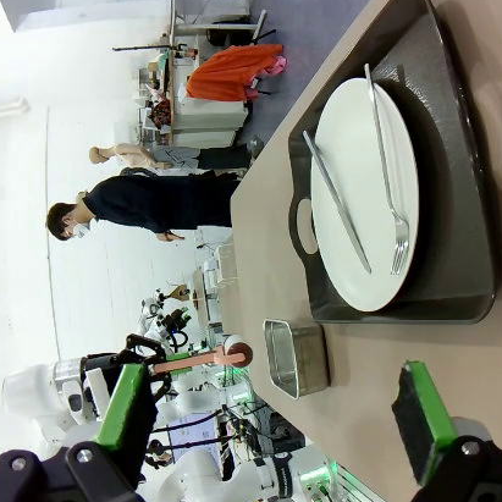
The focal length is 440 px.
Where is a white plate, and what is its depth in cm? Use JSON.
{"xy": [346, 138], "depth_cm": 51.1}
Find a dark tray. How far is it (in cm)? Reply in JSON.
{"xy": [448, 286], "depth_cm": 37.6}
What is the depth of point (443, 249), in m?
0.38
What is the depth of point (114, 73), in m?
4.03
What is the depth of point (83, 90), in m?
4.12
